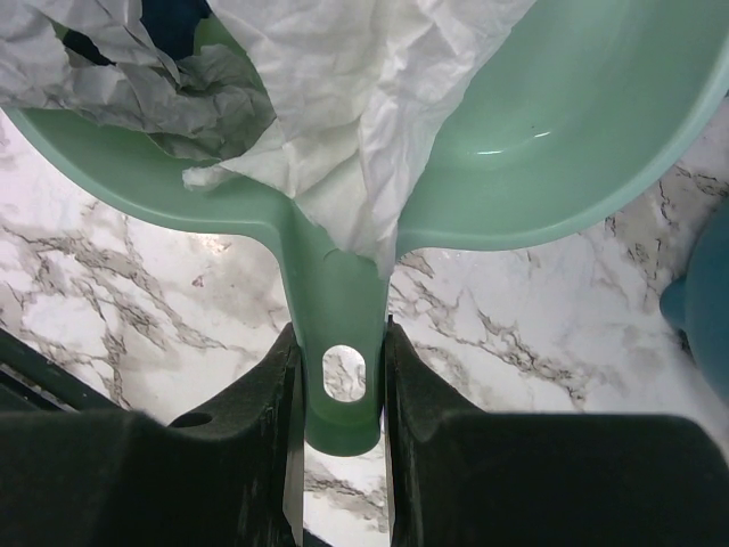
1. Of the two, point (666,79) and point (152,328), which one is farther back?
Point (152,328)
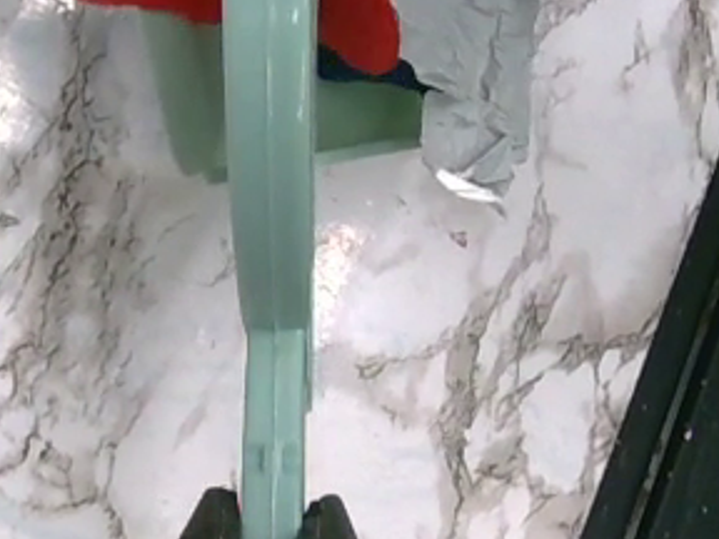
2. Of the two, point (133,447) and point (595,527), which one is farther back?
Point (595,527)
